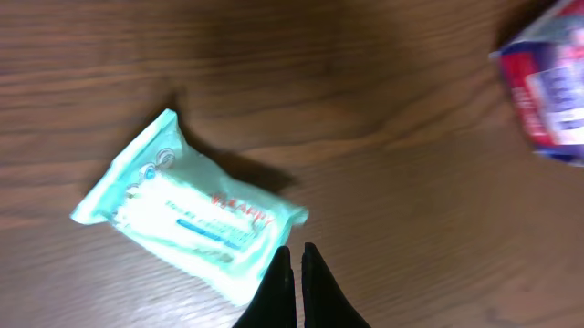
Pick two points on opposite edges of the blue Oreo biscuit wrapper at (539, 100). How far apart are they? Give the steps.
Real span ~ 12.4 cm
Endpoints: (539, 19), (539, 152)
Apparent span = 152 - 19 = 133 px
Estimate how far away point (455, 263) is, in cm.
28.1
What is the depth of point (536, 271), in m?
0.312
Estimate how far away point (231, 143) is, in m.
0.214
